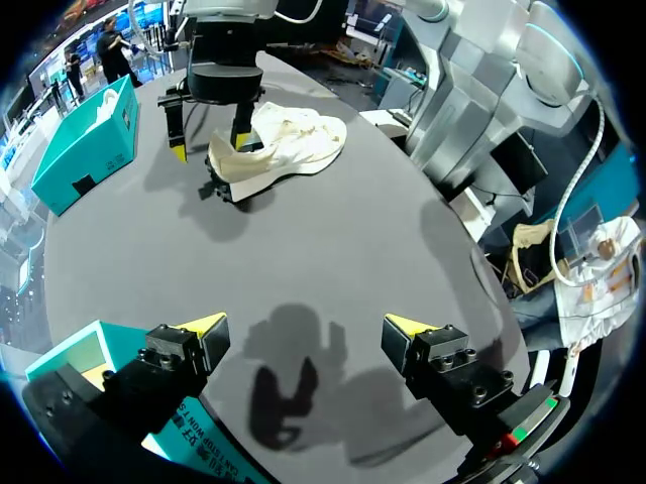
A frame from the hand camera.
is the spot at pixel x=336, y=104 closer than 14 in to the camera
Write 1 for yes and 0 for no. 0
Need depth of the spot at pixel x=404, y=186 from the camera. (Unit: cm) It's roughly 43.0 cm from the lens.
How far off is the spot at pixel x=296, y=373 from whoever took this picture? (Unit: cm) It's about 24.7 cm away.
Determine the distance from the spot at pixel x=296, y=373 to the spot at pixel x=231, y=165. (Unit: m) Around 0.308 m, point to point.
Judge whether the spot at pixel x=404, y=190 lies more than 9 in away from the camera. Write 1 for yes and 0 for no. 1
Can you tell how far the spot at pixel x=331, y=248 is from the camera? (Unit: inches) It's roughly 13.2 in from the lens.
